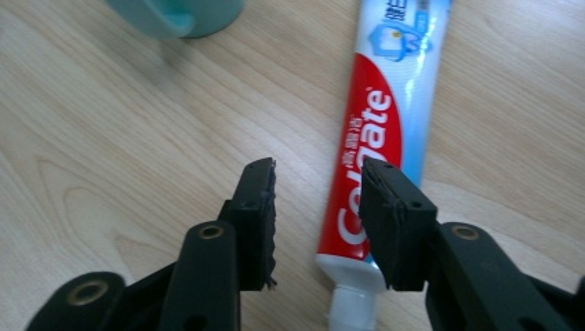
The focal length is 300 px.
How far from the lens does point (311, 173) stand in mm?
160

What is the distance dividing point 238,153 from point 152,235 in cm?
6.2

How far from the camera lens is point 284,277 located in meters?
0.145

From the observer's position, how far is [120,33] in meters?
0.201

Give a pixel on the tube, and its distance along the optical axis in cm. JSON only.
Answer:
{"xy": [382, 117], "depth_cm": 13.5}

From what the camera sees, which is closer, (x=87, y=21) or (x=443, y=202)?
(x=443, y=202)

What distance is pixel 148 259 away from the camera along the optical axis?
0.152 metres

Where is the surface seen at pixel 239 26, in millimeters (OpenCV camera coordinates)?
(-34, -90, 195)

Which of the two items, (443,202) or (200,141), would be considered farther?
(200,141)

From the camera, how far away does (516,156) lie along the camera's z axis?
6.10 inches

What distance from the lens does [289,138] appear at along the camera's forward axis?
16.7cm

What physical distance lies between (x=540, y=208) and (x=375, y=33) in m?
0.120

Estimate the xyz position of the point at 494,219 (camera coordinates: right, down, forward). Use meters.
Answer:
(0.099, 0.027, 0.146)

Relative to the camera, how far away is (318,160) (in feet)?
0.532

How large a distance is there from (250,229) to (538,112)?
17.5cm

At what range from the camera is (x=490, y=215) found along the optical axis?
14.7 centimetres

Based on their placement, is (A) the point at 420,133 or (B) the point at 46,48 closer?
(A) the point at 420,133

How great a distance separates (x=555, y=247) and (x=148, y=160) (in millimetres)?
211
